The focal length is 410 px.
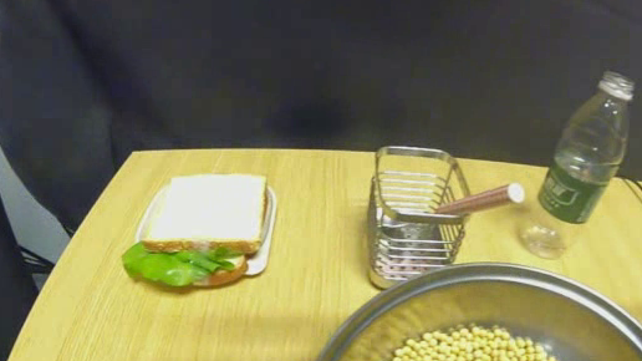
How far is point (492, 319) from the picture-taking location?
0.902 feet

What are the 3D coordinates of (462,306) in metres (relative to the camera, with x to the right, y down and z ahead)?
(0.107, 0.104, 0.270)

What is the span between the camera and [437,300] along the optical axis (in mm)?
262

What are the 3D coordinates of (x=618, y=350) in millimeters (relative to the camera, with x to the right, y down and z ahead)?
(235, 135, 218)

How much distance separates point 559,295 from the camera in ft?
0.82

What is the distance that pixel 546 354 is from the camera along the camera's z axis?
25.5 cm

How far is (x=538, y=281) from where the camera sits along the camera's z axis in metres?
0.26

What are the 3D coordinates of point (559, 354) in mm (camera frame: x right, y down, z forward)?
(196, 150, 251)

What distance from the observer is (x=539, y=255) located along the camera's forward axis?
1.266 ft

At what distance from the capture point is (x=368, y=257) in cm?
38.3

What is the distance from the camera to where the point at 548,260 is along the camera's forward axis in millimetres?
382

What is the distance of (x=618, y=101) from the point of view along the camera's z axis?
276 mm
